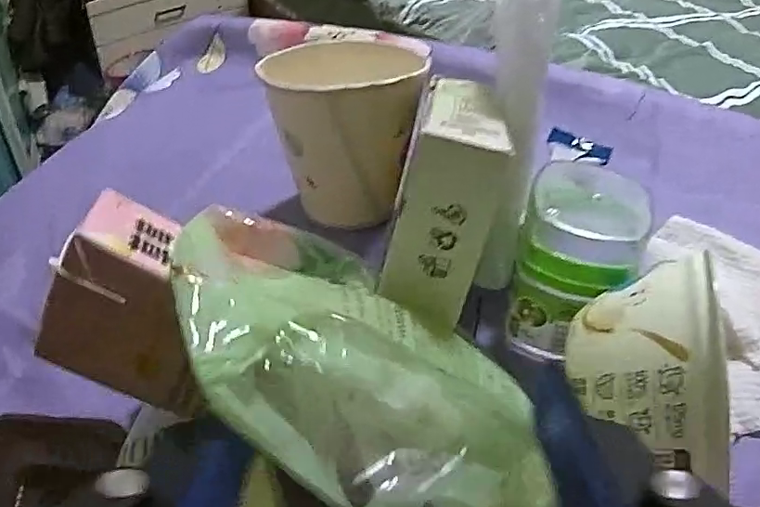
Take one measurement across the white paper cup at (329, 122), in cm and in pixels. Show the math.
Real size ≈ 9.4 cm
Endpoints: (308, 215), (349, 41)
Size in pixels = √((349 − 308)² + (215 − 41)²) = 179 px
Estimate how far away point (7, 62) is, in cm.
157.8
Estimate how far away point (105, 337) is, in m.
0.13
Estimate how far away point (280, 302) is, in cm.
10.5
